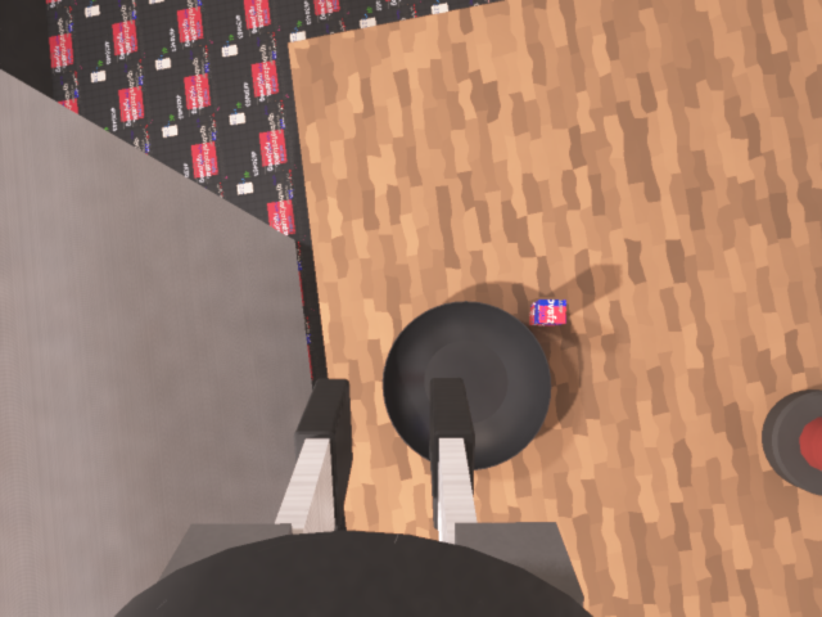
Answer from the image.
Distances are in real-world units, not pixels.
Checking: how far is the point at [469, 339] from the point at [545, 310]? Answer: 9.5 centimetres.
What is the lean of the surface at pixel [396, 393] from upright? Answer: 40 degrees.
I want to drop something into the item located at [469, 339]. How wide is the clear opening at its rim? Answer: 14.6 centimetres.
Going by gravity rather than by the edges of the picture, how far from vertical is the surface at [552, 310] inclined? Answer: 90 degrees.
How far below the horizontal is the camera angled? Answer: 83 degrees.
